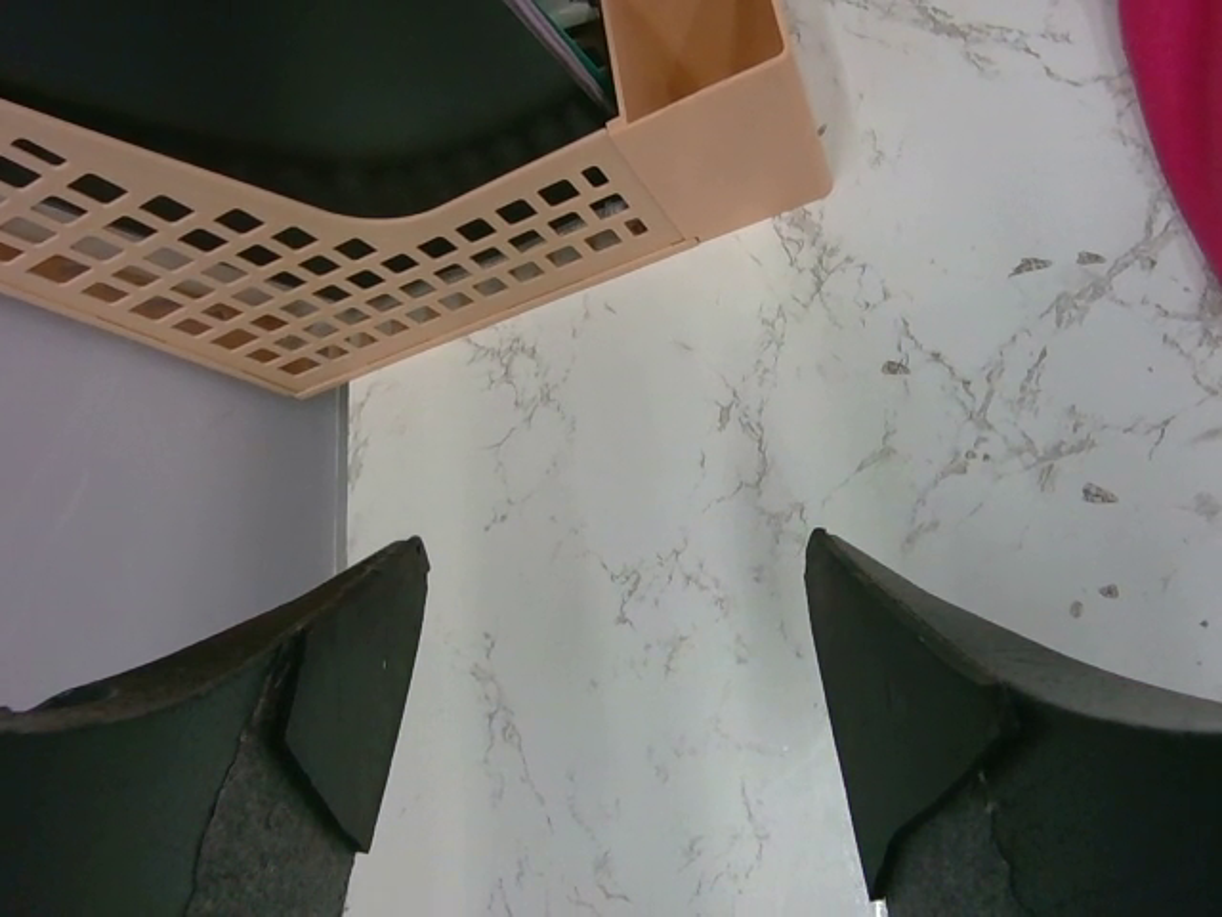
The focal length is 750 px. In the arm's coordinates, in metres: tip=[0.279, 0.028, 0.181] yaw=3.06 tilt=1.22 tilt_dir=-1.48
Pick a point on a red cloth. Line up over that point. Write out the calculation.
Red cloth: at (1173, 37)
Going straight down, the gripper lands at: (806, 619)
Error right in the picture ~ 0.155 m
Error up in the picture ~ 0.202 m
Picture right, in the arm's axes = (cos(yaw), sin(yaw)) = (cos(3.06), sin(3.06)) = (-0.997, 0.082)
Picture up, in the arm's axes = (-sin(yaw), cos(yaw)) = (-0.082, -0.997)
Move = error right * picture right + error up * picture up = 0.155 * (-0.997, 0.082) + 0.202 * (-0.082, -0.997) = (-0.171, -0.189) m
Goal = tip + move = (0.279, 0.028) + (-0.171, -0.189) = (0.108, -0.161) m
Length of the move = sqrt((-0.171)**2 + (-0.189)**2) = 0.255 m
Already lined up (within 0.02 m)? 0.255 >= 0.02, so no
